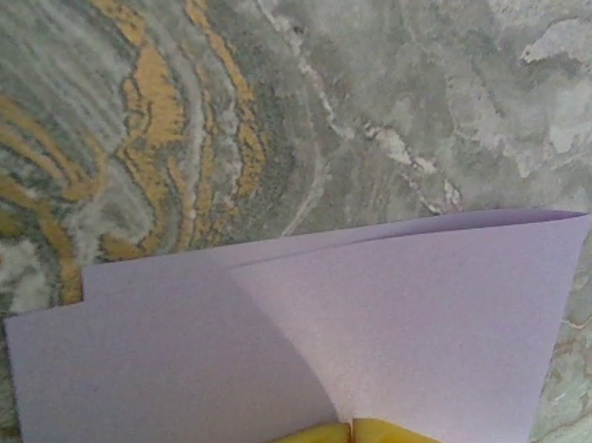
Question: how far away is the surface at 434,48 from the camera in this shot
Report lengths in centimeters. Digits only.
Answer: 8.0

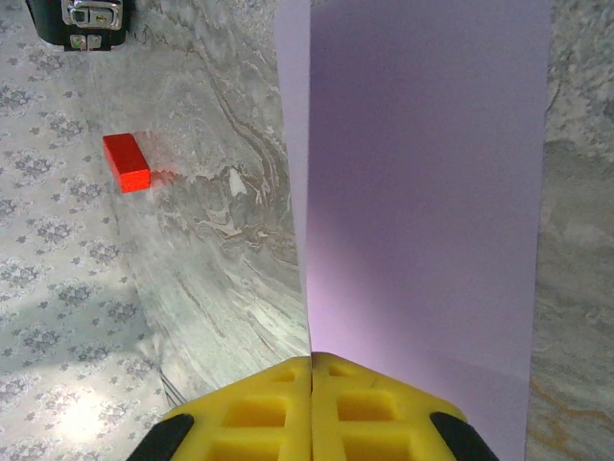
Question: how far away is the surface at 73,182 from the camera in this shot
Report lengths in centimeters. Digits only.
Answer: 66.3

